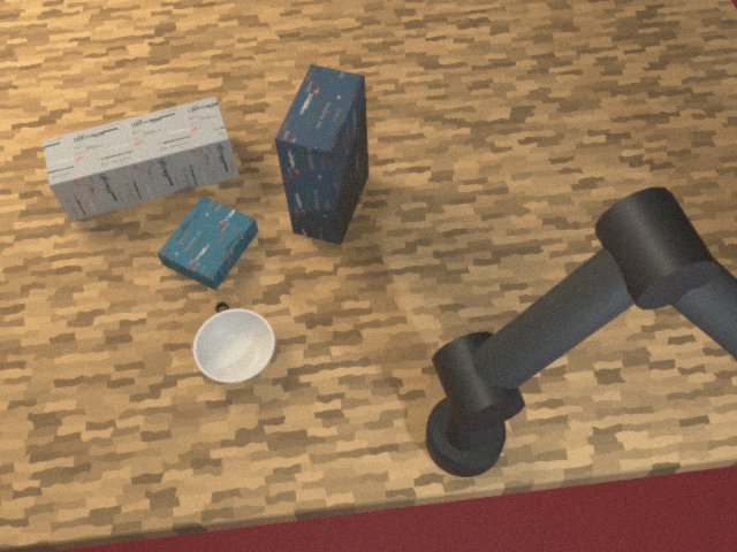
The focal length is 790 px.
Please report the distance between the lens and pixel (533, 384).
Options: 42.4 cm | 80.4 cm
80.4 cm
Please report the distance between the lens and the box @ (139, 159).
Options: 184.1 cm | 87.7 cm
87.7 cm
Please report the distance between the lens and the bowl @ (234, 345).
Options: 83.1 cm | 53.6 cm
83.1 cm
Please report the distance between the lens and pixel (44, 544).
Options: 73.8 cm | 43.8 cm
73.8 cm
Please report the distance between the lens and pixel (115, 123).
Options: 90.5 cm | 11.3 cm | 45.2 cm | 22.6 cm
90.5 cm
